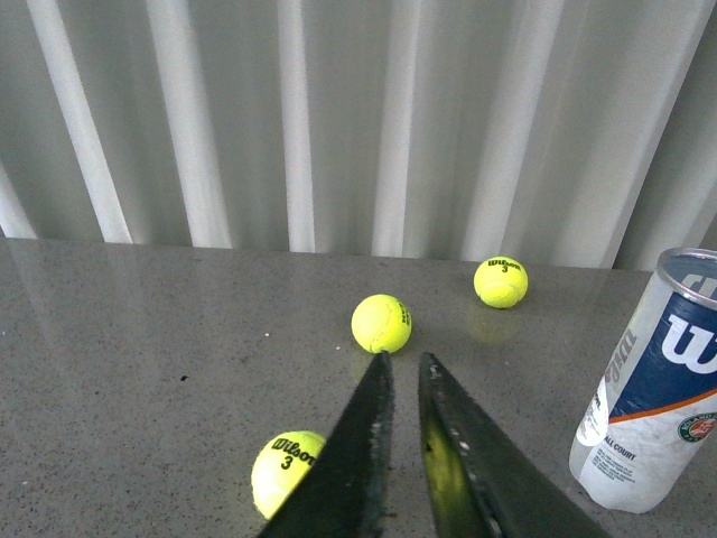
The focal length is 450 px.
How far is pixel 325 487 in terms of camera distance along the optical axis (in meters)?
0.062

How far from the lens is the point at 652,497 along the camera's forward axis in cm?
34.0

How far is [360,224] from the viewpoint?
2.312 feet

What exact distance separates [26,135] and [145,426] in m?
0.498

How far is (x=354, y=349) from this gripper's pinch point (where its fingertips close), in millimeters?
417

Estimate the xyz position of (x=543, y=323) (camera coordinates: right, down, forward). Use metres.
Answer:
(0.241, 0.062, 0.579)

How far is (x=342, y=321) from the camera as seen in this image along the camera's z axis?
0.557 metres

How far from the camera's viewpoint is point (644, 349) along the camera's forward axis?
29.4cm

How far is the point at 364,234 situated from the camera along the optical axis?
71.2 cm

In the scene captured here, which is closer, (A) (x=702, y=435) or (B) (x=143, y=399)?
(A) (x=702, y=435)

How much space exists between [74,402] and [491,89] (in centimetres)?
59.9

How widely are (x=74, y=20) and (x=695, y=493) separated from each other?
0.812m

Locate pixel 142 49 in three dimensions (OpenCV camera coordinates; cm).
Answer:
(-27.6, -28.9, 56.8)

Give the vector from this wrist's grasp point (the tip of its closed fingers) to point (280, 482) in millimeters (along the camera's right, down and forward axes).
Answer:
(-62, 121, 205)

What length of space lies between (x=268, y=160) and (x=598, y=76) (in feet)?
1.515

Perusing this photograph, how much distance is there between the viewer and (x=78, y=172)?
668mm

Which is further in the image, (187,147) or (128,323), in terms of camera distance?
(187,147)

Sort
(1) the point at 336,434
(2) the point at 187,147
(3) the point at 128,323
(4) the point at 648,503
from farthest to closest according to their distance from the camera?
(2) the point at 187,147
(3) the point at 128,323
(4) the point at 648,503
(1) the point at 336,434

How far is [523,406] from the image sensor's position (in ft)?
1.489

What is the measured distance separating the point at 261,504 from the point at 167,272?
41.2cm

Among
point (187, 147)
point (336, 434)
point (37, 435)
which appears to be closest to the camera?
point (336, 434)

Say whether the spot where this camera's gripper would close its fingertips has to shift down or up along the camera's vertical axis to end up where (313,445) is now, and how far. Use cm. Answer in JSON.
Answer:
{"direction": "down", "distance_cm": 10.4}

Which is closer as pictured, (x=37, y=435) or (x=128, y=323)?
(x=37, y=435)

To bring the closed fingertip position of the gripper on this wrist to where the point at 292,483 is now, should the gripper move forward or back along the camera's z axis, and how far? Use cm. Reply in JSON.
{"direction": "forward", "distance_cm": 20.4}

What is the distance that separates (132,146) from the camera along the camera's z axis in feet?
2.097

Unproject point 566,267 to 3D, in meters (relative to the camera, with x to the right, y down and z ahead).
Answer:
(0.335, -0.013, 0.716)

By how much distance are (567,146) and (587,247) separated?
16.9 cm
